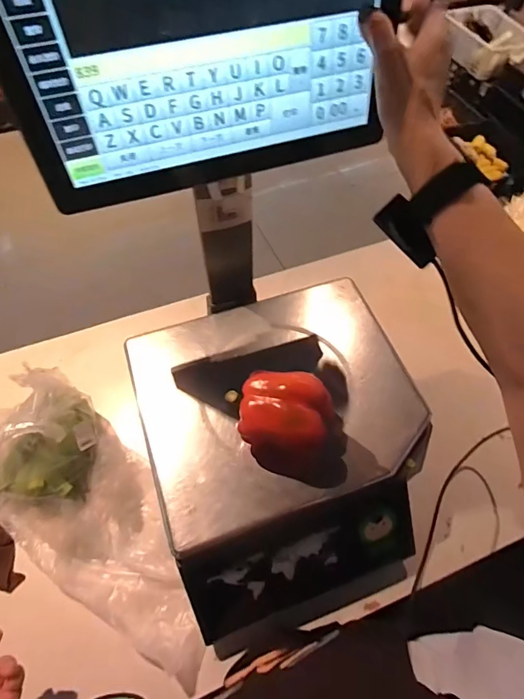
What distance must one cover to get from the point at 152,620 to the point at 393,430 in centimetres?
39.5

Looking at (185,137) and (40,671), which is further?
(40,671)

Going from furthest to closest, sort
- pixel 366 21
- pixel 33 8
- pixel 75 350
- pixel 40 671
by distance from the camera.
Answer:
1. pixel 75 350
2. pixel 40 671
3. pixel 366 21
4. pixel 33 8

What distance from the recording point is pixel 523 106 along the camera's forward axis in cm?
211.1

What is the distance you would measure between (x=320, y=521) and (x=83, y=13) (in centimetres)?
53.0

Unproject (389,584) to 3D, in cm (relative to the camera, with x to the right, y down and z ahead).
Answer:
(17.8, 32.8, 57.3)

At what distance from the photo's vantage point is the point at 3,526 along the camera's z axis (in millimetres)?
580

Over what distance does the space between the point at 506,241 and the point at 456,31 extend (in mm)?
2645

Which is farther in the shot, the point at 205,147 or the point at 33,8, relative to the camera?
the point at 205,147

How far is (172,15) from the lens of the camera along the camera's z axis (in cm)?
32.8

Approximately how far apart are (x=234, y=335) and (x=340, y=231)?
1.53m

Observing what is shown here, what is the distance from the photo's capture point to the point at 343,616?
544 millimetres

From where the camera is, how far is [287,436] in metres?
0.42

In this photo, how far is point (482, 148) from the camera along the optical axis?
229.9 centimetres

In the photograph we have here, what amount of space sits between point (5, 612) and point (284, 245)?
70.80 inches

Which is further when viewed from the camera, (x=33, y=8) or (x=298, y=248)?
(x=298, y=248)

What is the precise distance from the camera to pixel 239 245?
1.887ft

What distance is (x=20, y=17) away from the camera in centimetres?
29.6

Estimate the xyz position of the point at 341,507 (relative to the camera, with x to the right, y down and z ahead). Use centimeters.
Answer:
(9.5, 18.9, 49.0)

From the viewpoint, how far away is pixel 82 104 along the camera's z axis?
1.123 feet

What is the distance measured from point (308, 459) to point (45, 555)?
1.301 ft

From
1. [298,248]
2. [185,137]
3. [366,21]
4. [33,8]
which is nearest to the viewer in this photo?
[33,8]

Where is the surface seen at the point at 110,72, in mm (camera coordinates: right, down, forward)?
(-123, -227, 336)
